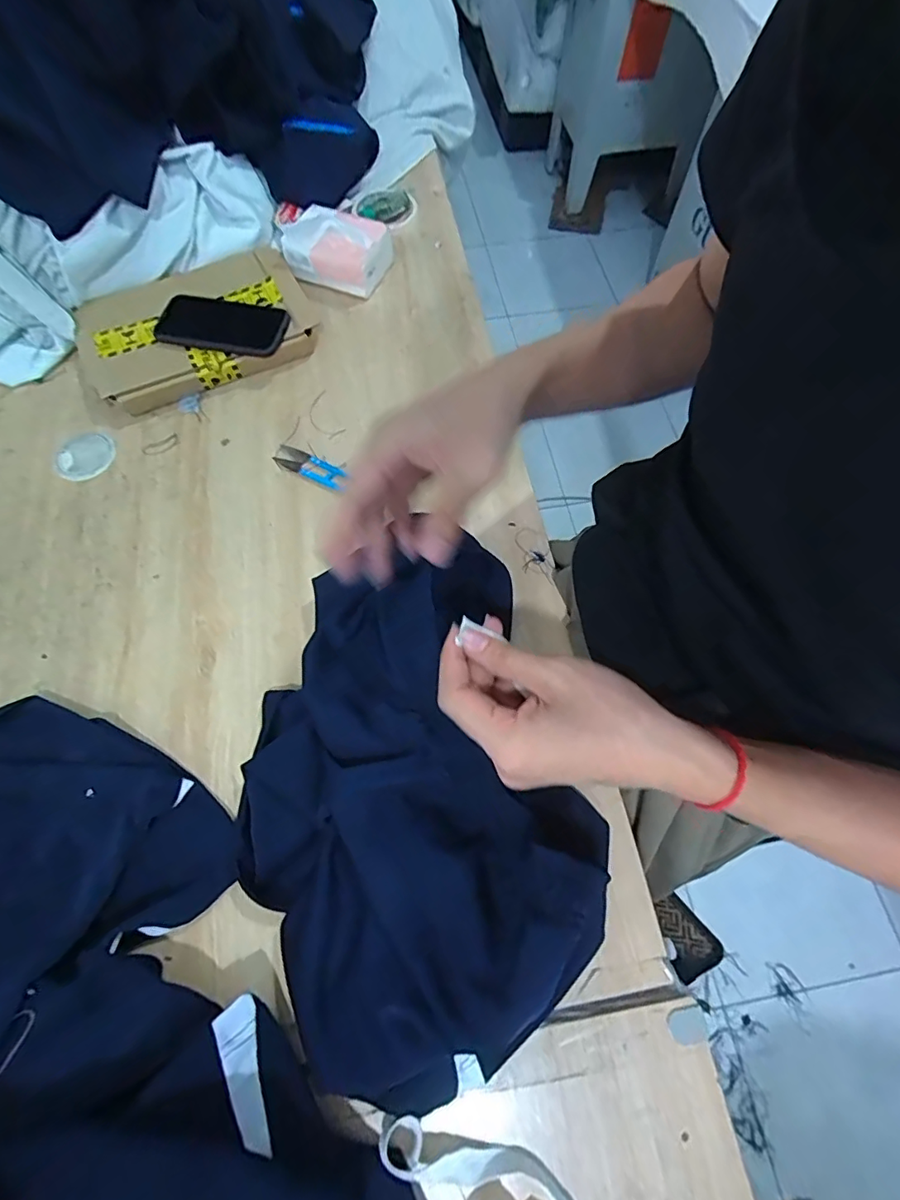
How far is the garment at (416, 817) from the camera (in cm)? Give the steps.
Endpoints: (420, 561), (420, 1116)
Physical size ≈ 44.7 cm
Size in the image = 1116 - 561 = 555 px
Focal length ≈ 520 px
Depth = focal length * physical size / size in the image = 520 * 44.7 / 555 = 41.9 cm
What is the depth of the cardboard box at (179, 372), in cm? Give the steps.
Endpoints: (80, 372), (305, 293)
Physical size ≈ 30.1 cm
Size in the image = sqrt((305 - 80)^2 + (372 - 293)^2) = 238 px
Depth = focal length * physical size / size in the image = 520 * 30.1 / 238 = 65.8 cm
